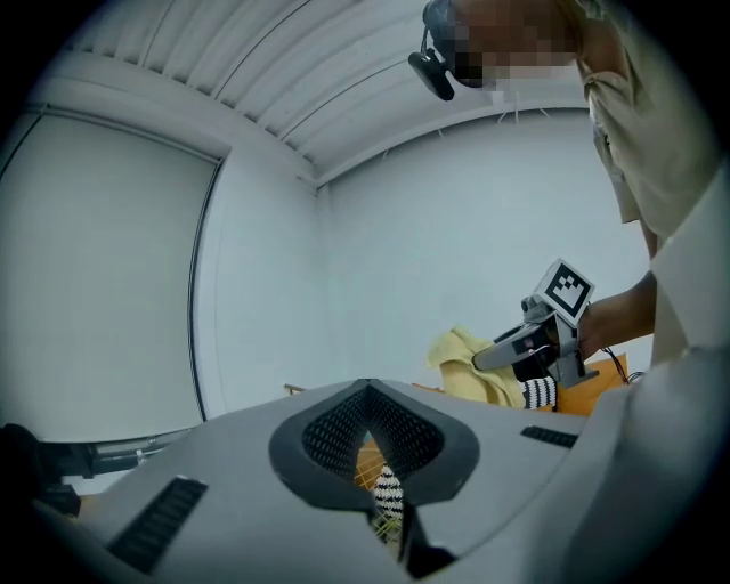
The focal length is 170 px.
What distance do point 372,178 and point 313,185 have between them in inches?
27.80

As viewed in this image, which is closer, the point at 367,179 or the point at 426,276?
the point at 426,276

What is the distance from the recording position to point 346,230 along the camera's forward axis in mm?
1663

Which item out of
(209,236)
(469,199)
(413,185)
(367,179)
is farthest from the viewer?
(367,179)

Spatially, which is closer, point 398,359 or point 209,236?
point 209,236

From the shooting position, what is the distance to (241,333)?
0.945m

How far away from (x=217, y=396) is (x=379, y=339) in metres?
1.207

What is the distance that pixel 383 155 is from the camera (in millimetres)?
1523

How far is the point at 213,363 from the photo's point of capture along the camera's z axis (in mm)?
754

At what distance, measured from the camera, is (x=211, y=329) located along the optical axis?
787 mm

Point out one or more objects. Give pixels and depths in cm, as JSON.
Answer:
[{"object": "cloth", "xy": [467, 365], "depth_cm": 23.5}]

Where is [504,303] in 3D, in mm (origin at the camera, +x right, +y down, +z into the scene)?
(951, 80, 988)

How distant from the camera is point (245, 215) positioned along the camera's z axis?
107.0cm

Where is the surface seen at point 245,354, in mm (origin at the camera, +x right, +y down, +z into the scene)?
(-766, 397, 940)

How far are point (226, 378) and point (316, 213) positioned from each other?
1717 mm

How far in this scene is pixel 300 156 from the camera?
4.969 feet

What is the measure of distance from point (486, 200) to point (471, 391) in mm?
1426

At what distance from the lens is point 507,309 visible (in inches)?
38.54
